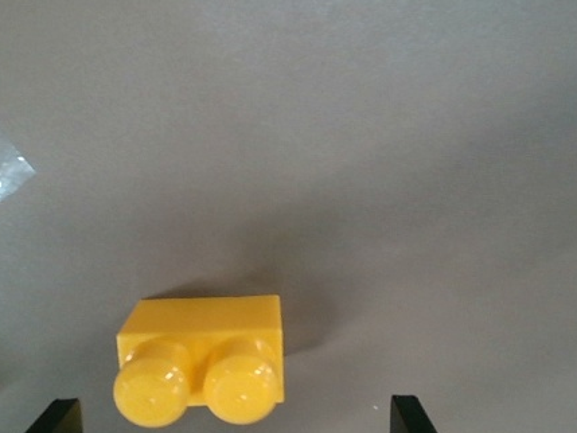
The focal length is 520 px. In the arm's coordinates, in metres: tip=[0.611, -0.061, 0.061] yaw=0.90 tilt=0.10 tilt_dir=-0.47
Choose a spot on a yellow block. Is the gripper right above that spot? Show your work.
Yellow block: at (209, 352)
Spot straight below the gripper: (241, 378)
Gap right in the image ≈ -0.012 m
Gap up in the image ≈ 0.002 m
Image right, in the arm's axes = (cos(yaw), sin(yaw)) = (cos(0.90), sin(0.90)) = (0.622, 0.783)
Image up, in the arm's axes = (-sin(yaw), cos(yaw)) = (-0.783, 0.622)
Move = gap right × image right + gap up × image up = -0.012 × (0.622, 0.783) + 0.002 × (-0.783, 0.622) = (-0.009, -0.008) m
Goal = tip + move = (0.611, -0.061) + (-0.009, -0.008) = (0.602, -0.069) m
Length of the move = √((-0.009)² + (-0.008)²) = 0.012 m
Lined up (within 0.02 m)? 0.012 < 0.02, so yes
